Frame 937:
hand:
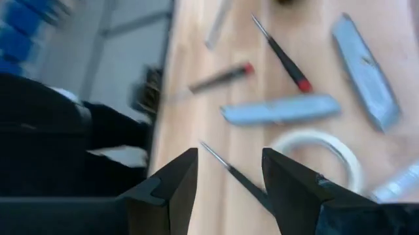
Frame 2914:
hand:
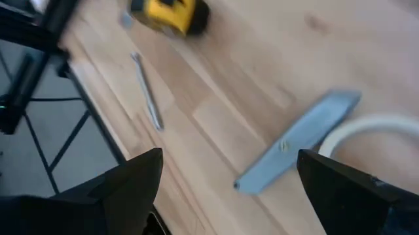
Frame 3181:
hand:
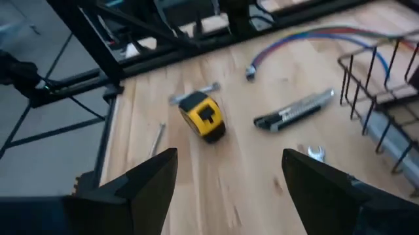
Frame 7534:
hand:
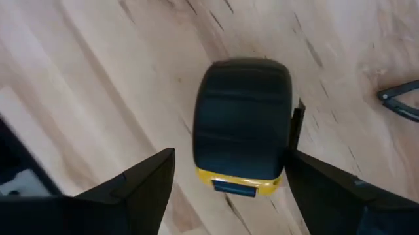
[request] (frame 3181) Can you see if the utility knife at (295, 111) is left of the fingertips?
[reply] no
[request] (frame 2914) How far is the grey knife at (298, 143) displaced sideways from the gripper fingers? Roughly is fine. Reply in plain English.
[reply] To line the gripper up with the grey knife at (298, 143), it needs to move 3 in to the right.
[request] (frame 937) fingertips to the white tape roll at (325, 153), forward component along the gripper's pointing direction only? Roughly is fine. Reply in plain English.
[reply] The remaining forward travel before the fingers are even with the white tape roll at (325, 153) is 5 in.
